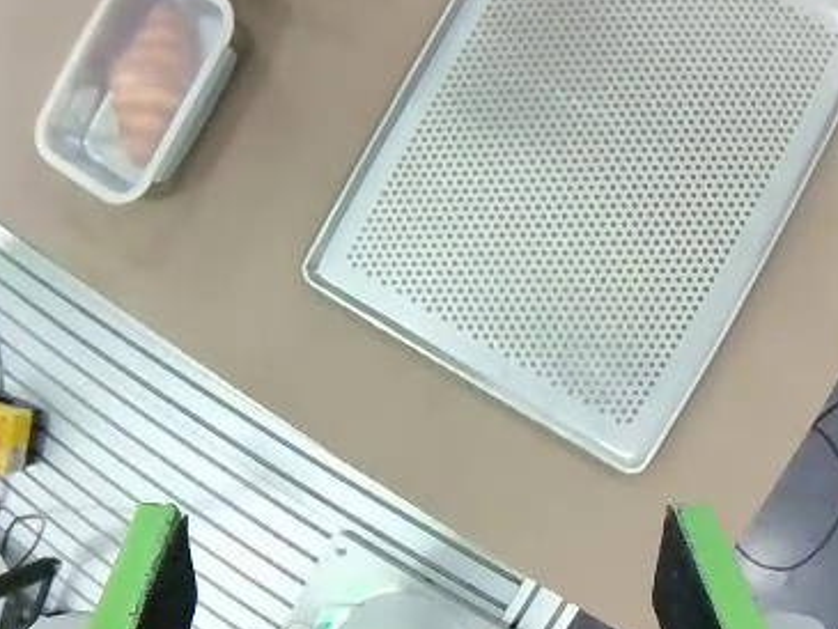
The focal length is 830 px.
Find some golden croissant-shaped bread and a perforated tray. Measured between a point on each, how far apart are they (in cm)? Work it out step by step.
Golden croissant-shaped bread: at (157, 65), depth ≈ 68.5 cm
Perforated tray: at (561, 214), depth ≈ 62.1 cm
Difference in the image plane ≈ 36.4 cm
Depth difference = 68.5 − 62.1 = 6.4 cm
Distance = √(difference in the image plane² + depth difference²) = √(36.4² + 6.4²) = 37.0 cm
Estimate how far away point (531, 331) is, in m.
0.62
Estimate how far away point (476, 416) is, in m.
0.63
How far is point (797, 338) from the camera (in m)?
0.58
